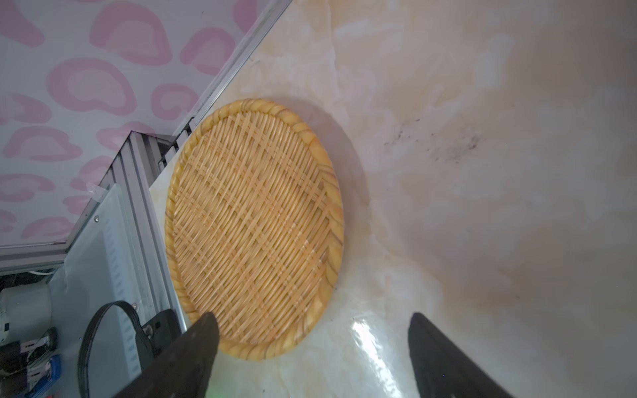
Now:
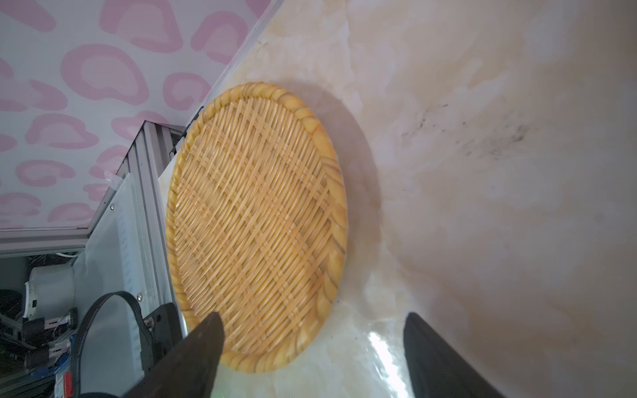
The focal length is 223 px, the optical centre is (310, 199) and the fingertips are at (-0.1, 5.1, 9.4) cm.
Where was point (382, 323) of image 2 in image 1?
[374, 302]
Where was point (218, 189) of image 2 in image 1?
[217, 196]
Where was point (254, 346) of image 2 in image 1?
[262, 336]
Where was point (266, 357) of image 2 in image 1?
[275, 343]
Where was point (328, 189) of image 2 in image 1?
[325, 192]
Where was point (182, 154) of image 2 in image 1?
[180, 164]
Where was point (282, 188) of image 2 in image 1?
[282, 193]
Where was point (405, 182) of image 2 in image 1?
[388, 183]
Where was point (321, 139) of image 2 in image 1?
[317, 149]
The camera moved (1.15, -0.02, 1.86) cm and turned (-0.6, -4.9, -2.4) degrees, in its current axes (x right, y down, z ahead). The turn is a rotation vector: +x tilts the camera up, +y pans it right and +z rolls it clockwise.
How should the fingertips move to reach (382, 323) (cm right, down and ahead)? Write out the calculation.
Match in image 1: (374, 302)
Lens distortion: small
Corrected for the turn = (374, 302) rotated by (0.6, 4.9, 2.4) degrees = (390, 305)
Disparity in y = 305 - 323 = -18 px
Pixels from centre = 305 - 199 = 106 px
Depth = (focal length * move down - pixels from centre * move ahead) / disparity = (223 * (-0.02) - 106 * 1.86) / (-18) = (-4.46 - 197.16) / (-18) = -201.62 / (-18) = 11.2 cm
Right of the camera ≈ 3.7 cm
Down from the camera ≈ 5.8 cm
Offset = (right, down, depth) - fingertips = (3.7, 5.8, 11.2) - (-0.1, 5.1, 9.4) = (3.8, 0.7, 1.8) cm
Between the fingers? maybe
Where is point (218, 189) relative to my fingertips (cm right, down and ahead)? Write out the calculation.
Match in image 1: (217, 196)
Lens distortion: small
Corrected for the turn = (217, 196) rotated by (0.6, 4.9, 2.4) degrees = (239, 190)
Disparity in x = 239 - 218 = 21 px
Pixels from centre = 239 - 310 = -71 px
Depth = (focal length * move right - pixels from centre * move ahead) / disparity = (223 * 1.15 - (-71) * 1.86) / 21 = (256.45 - (-132.06)) / 21 = 388.51 / 21 = 18.5 cm
Right of the camera = (x - centre x) * depth / focal length = (218 - 310) * 18.5 / 223 = -7.6 cm
Down from the camera = (y - centre y) * depth / focal length = (189 - 199) * 18.5 / 223 = -0.8 cm
Offset = (right, down, depth) - fingertips = (-7.6, -0.8, 18.5) - (-0.1, 5.1, 9.4) = (-7.5, -5.9, 9.1) cm
Between the fingers? no
